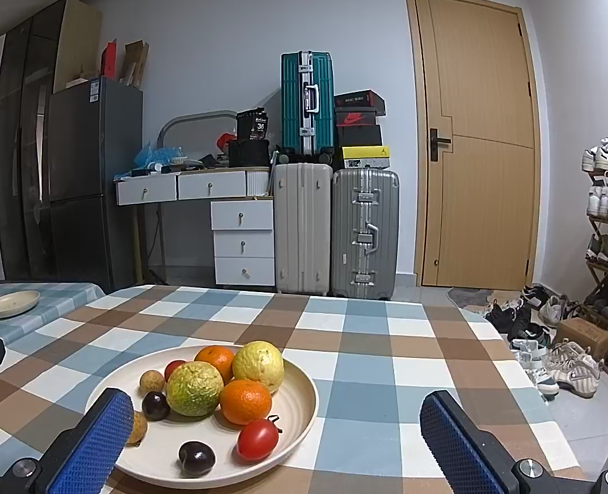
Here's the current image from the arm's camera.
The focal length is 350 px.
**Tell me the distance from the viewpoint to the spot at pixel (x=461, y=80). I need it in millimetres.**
2053

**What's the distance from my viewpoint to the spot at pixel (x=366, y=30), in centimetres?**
206.4

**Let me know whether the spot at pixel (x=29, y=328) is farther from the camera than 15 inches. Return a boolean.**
True

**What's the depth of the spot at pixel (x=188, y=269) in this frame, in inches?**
94.2

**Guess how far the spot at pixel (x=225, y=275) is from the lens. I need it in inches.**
76.8

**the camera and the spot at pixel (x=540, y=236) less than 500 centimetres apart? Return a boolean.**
True

